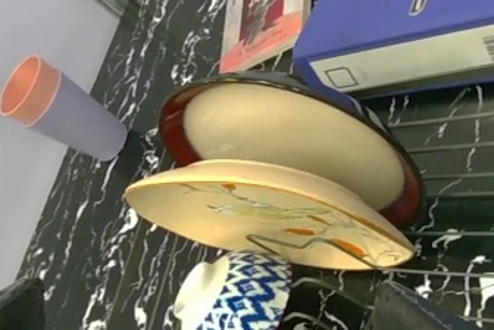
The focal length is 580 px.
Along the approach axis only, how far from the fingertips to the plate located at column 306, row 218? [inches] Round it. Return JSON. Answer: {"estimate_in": 7}
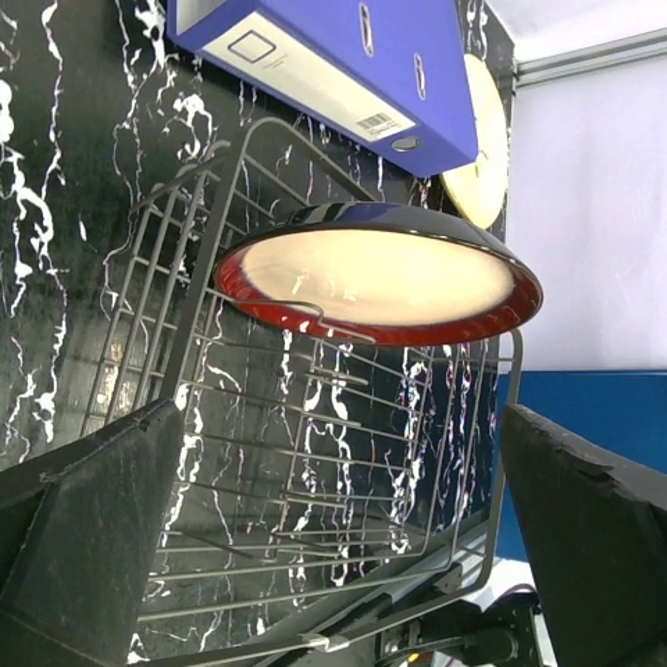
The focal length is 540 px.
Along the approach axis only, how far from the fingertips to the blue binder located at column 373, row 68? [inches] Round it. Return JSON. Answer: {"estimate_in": 12}
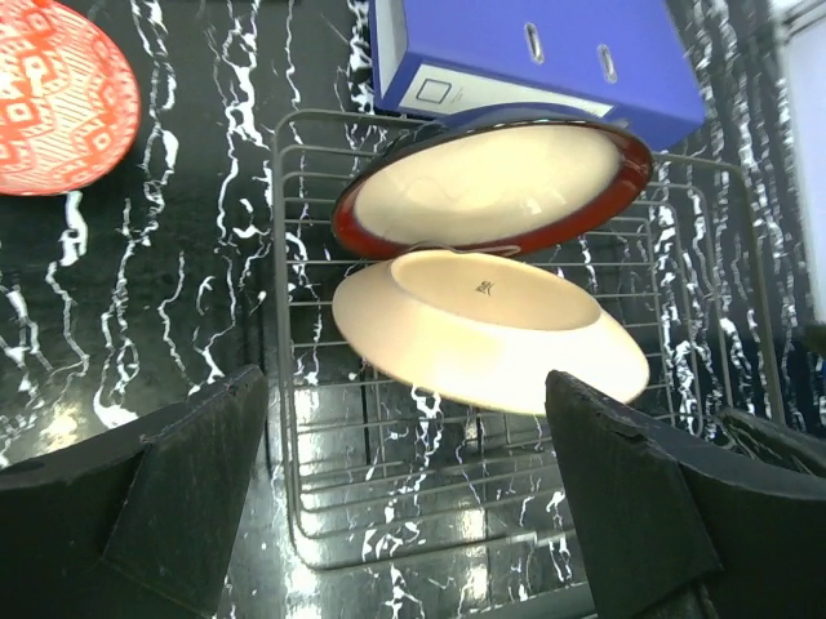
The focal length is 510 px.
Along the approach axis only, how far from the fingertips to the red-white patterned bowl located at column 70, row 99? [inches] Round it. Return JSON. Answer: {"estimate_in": 9}
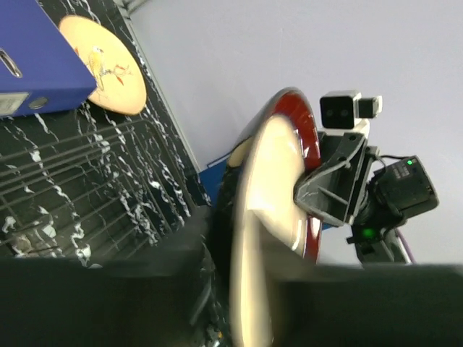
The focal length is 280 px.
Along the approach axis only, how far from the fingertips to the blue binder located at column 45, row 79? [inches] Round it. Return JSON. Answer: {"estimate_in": 10}
